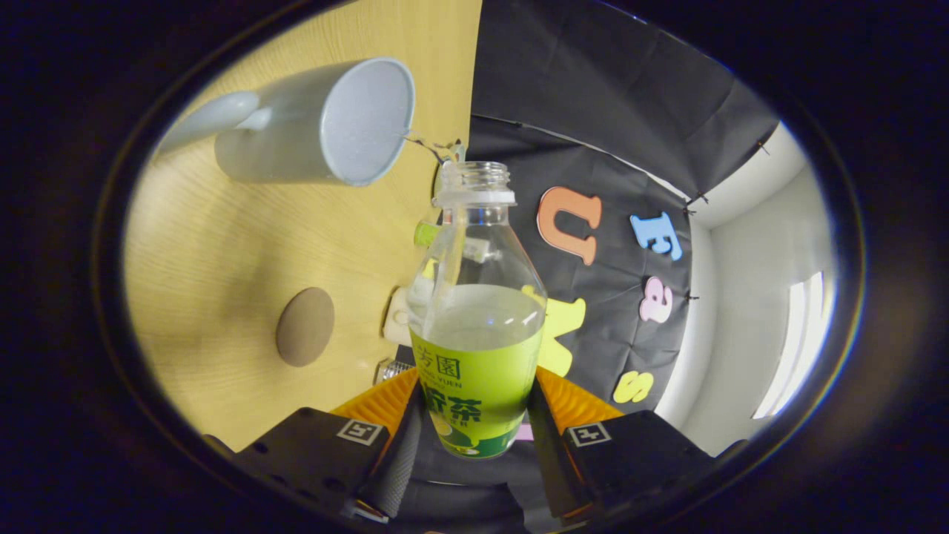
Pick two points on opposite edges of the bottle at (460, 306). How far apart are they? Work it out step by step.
True size ≈ 5.8 cm
Edges: (407, 297), (543, 321)
Size in the image = sqrt((543 - 407)^2 + (321 - 297)^2) = 138 px
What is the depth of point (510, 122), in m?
0.911
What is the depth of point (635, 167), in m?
0.966
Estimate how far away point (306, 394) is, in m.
0.226
